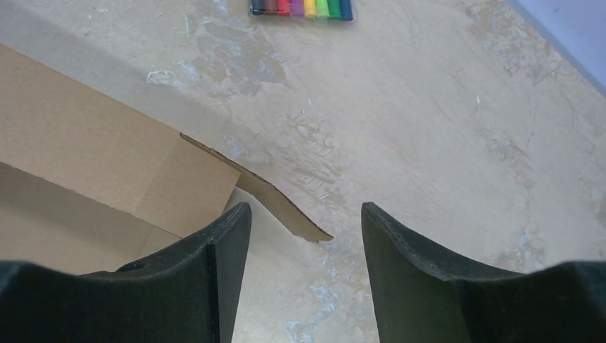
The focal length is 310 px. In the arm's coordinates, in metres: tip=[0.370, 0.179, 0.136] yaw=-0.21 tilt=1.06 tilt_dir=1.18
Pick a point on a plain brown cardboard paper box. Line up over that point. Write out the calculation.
Plain brown cardboard paper box: at (114, 186)
Spot straight below the gripper: (263, 213)
Error right in the picture ≈ -0.088 m
Error up in the picture ≈ 0.012 m
Picture right, in the arm's axes = (cos(yaw), sin(yaw)) = (cos(-0.21), sin(-0.21)) = (0.978, -0.208)
Picture up, in the arm's axes = (-sin(yaw), cos(yaw)) = (0.208, 0.978)
Move = error right × picture right + error up × picture up = -0.088 × (0.978, -0.208) + 0.012 × (0.208, 0.978) = (-0.084, 0.030) m
Goal = tip + move = (0.370, 0.179) + (-0.084, 0.030) = (0.286, 0.209) m
Length of the move = √((-0.084)² + 0.030²) = 0.089 m
Lined up to begin with (within 0.02 m)? 0.089 ≥ 0.02, so no
